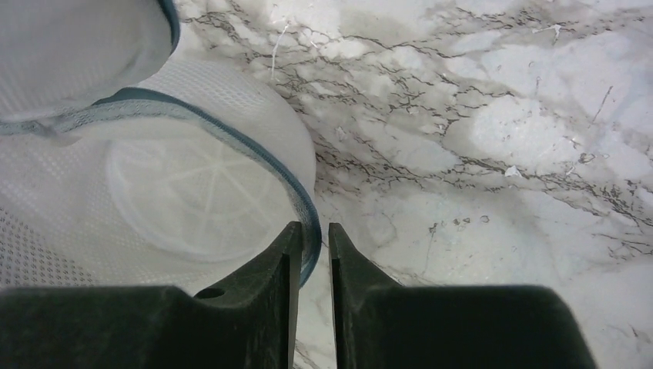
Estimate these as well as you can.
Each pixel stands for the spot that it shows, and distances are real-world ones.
The Euclidean distance from the spot at (307, 61) to the spot at (418, 164) measures 11.5 centimetres.
The Euclidean distance from the spot at (480, 251) to the spot at (326, 45) measures 18.9 centimetres.
The Euclidean distance from the spot at (328, 320) to the spot at (634, 263) measures 22.2 centimetres.
Seen from the camera, the spot at (480, 251) lies at a depth of 24.1 centimetres.
The spot at (450, 67) lies at roughly 22.5 centimetres from the camera.
